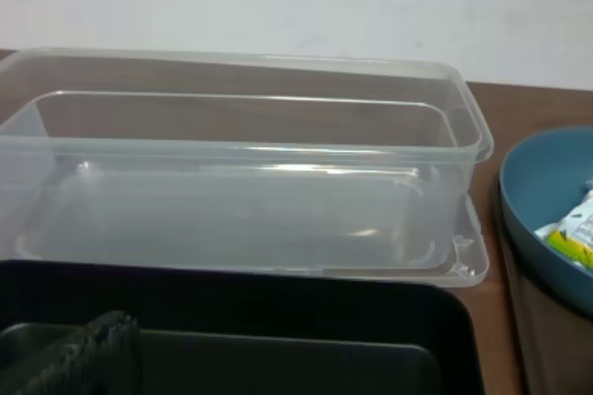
Are my fingertips within 45 centimeters of the black tray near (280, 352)?
1. No
2. Yes
2.
